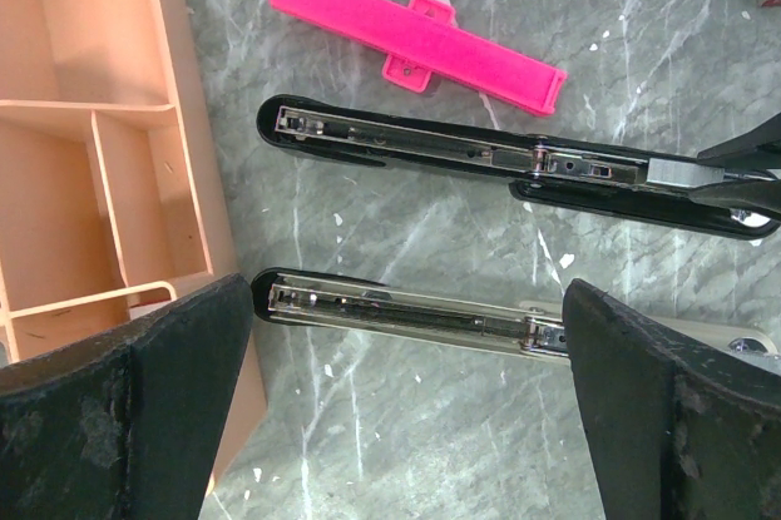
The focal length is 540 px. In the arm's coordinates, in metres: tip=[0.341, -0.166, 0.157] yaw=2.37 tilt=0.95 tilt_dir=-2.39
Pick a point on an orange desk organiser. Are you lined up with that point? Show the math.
Orange desk organiser: at (68, 137)
Spot straight below the gripper: (400, 269)
Gap right in the picture ≈ -0.160 m
Gap up in the picture ≈ 0.063 m
Picture right, in the arm's axes = (cos(yaw), sin(yaw)) = (cos(2.37), sin(2.37)) = (-0.717, 0.697)
Picture up, in the arm's axes = (-sin(yaw), cos(yaw)) = (-0.697, -0.717)
Move = gap right × picture right + gap up × picture up = -0.160 × (-0.717, 0.697) + 0.063 × (-0.697, -0.717) = (0.071, -0.157) m
Goal = tip + move = (0.341, -0.166) + (0.071, -0.157) = (0.412, -0.323) m
Length of the move = √(0.071² + (-0.157)²) = 0.172 m
Lined up (within 0.02 m)? 0.172 ≥ 0.02, so no
